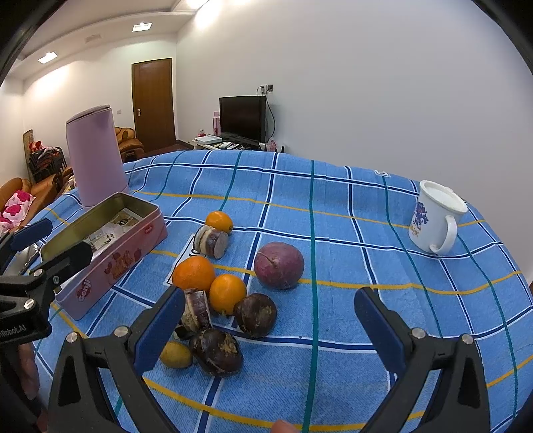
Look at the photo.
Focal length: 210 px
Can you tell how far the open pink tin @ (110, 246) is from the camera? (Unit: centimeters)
About 18.9 centimeters.
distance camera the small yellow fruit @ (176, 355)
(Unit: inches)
About 5.1 inches.
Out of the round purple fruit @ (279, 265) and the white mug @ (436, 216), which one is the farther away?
The white mug.
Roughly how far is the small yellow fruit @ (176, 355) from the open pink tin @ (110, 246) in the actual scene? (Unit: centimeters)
About 15.1 centimeters.
